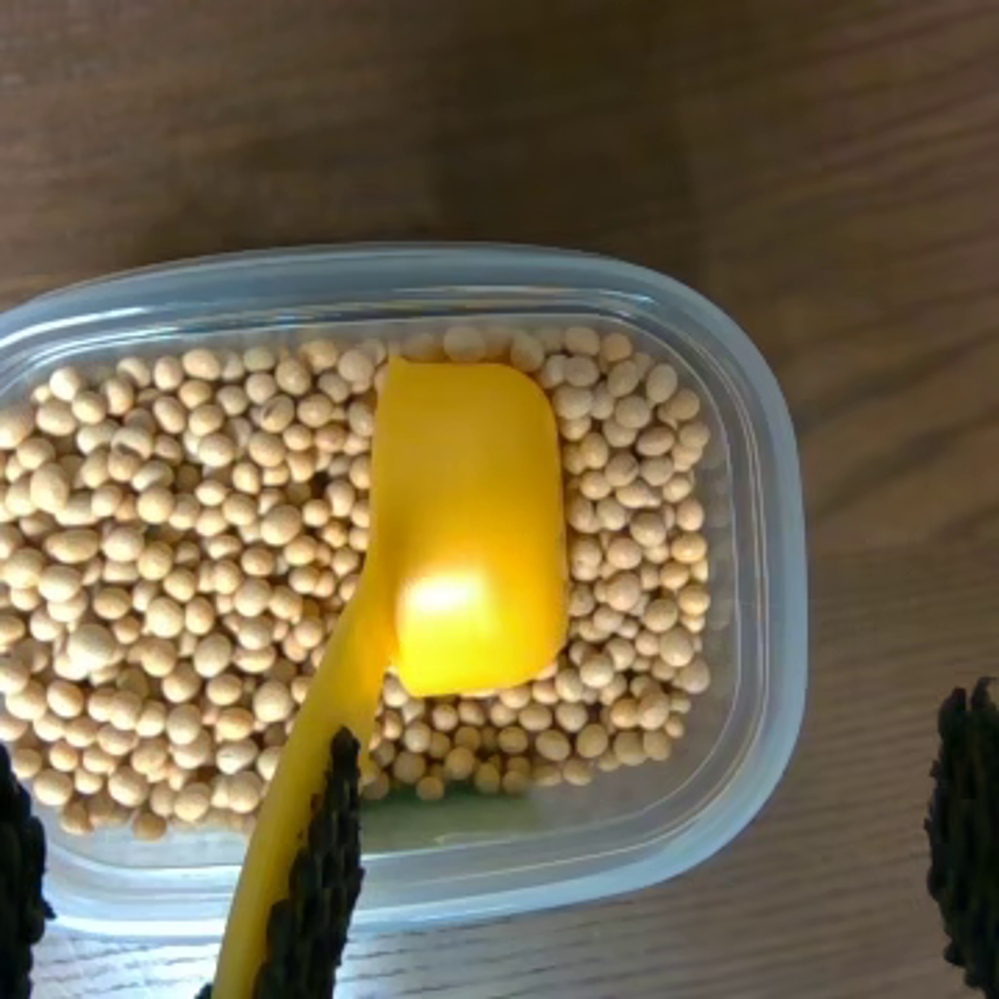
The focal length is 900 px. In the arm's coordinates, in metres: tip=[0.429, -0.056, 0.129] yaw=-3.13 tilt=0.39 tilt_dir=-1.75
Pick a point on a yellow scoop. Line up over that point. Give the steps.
Yellow scoop: pixel (456, 609)
Where the gripper would land: (432, 679)
Offset right in the picture ≈ 0.004 m
Offset up in the picture ≈ 0.014 m
Picture right, in the arm's axes = (cos(yaw), sin(yaw)) = (cos(-3.13), sin(-3.13)) = (-1.000, -0.012)
Picture up, in the arm's axes = (-sin(yaw), cos(yaw)) = (0.012, -1.000)
Move = offset right × picture right + offset up × picture up = 0.004 × (-1.000, -0.012) + 0.014 × (0.012, -1.000) = (-0.004, -0.014) m
New position = tip + move = (0.429, -0.056) + (-0.004, -0.014) = (0.425, -0.070) m
Length of the move = √((-0.004)² + (-0.014)²) = 0.015 m
Lined up before moving (within 0.02 m)? 0.015 < 0.02, so yes
